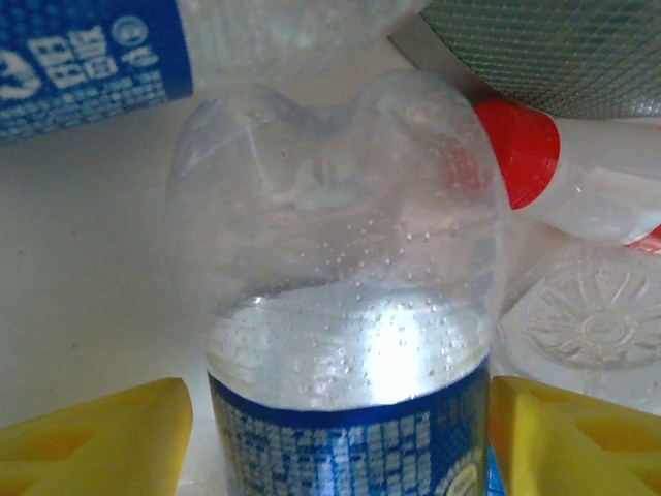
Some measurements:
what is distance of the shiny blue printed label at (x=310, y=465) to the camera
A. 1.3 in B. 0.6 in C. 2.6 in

C.

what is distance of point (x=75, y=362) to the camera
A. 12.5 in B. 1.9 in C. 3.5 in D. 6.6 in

C.

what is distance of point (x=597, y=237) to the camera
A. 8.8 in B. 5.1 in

B.

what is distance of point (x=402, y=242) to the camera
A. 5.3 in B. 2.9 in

B.

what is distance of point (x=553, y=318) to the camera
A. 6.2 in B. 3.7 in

A.

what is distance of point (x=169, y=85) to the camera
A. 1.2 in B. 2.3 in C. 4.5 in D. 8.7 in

B.

